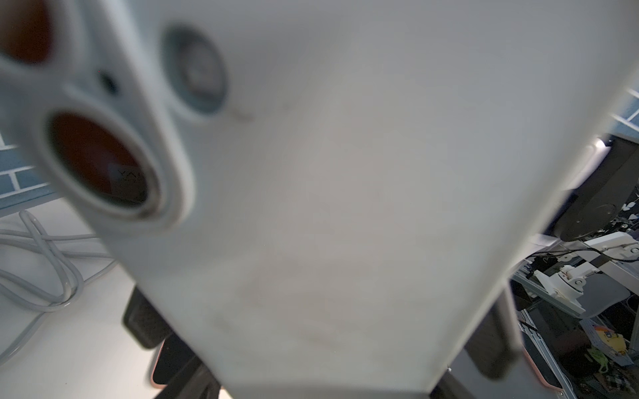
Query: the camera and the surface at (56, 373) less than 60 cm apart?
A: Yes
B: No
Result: A: Yes
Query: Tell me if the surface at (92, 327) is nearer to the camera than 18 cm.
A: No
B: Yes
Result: A: No
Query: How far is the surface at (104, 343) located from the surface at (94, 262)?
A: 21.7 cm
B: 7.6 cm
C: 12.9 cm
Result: C: 12.9 cm
